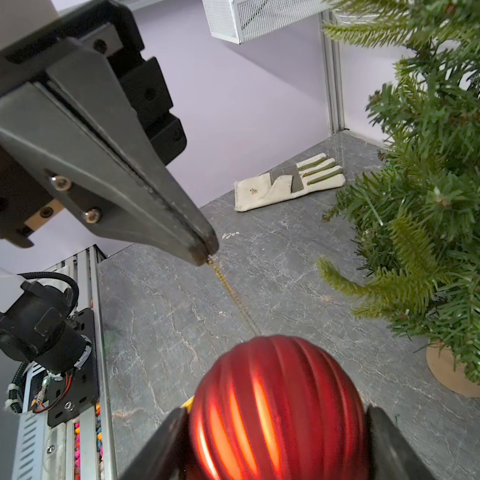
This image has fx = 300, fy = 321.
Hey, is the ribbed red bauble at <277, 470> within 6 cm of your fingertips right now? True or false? True
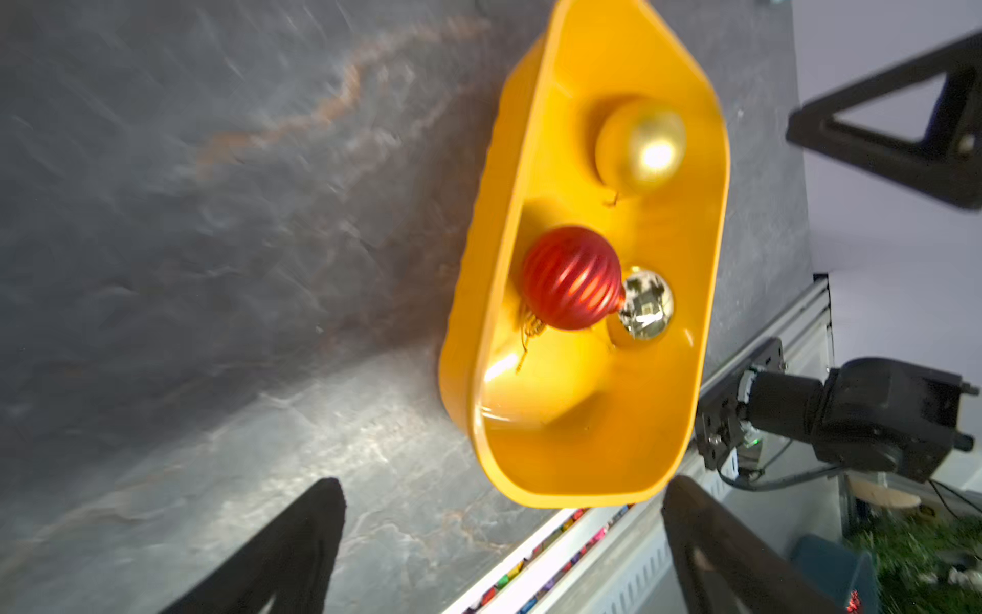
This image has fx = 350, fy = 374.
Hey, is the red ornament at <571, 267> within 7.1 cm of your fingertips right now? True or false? False
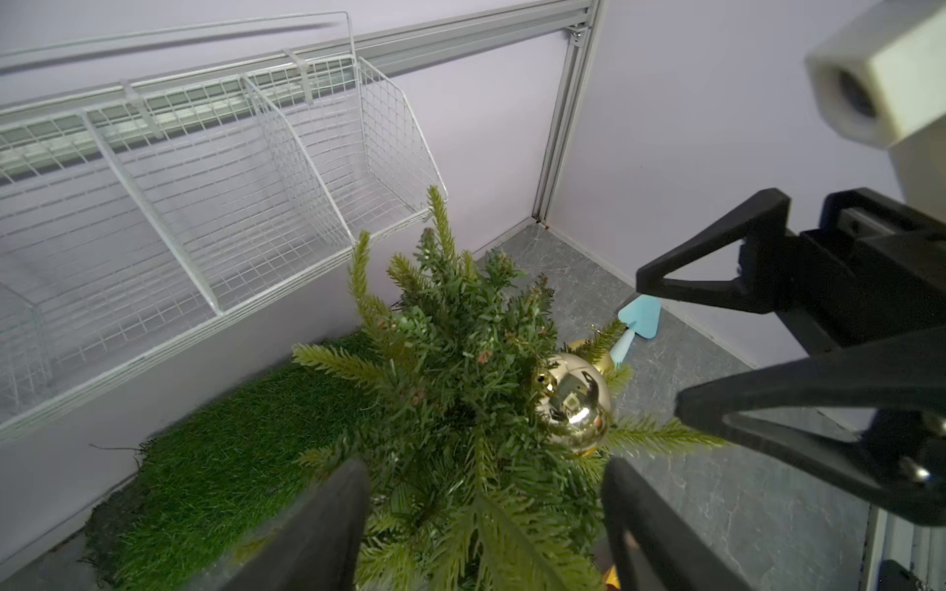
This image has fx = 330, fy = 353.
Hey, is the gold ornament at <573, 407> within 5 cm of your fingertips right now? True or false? False
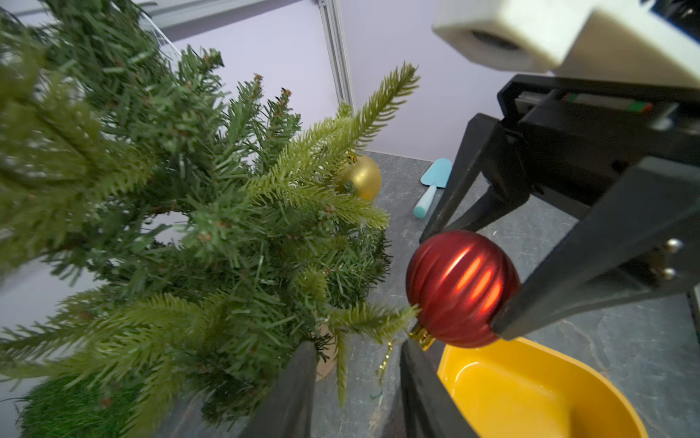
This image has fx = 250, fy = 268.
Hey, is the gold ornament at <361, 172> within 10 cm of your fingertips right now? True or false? False
